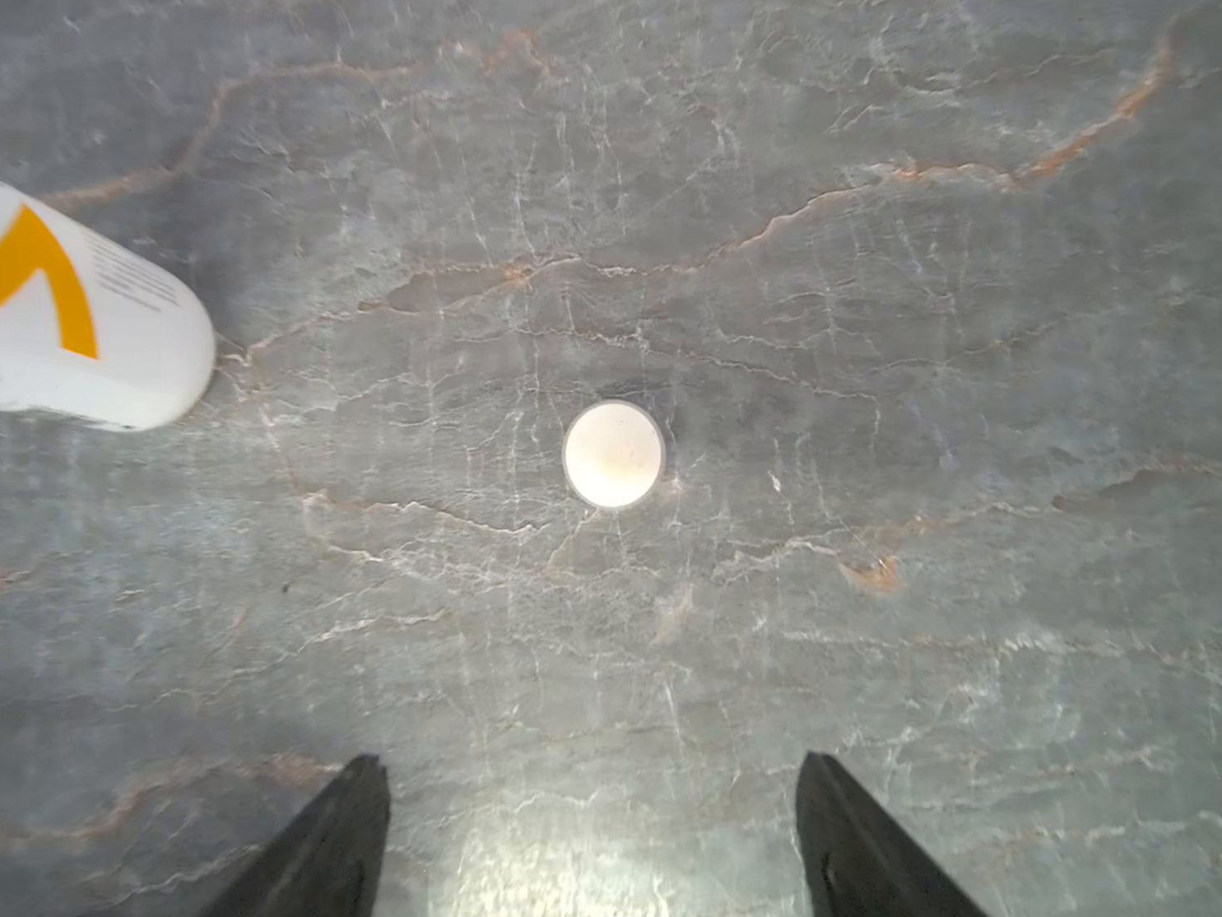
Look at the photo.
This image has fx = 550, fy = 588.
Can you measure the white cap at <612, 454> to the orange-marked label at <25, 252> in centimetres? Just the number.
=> 19.1
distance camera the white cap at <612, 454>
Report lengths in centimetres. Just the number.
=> 21.4
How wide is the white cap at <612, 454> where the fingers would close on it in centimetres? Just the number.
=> 3.9
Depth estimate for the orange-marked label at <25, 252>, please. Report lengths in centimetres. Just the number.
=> 16.3
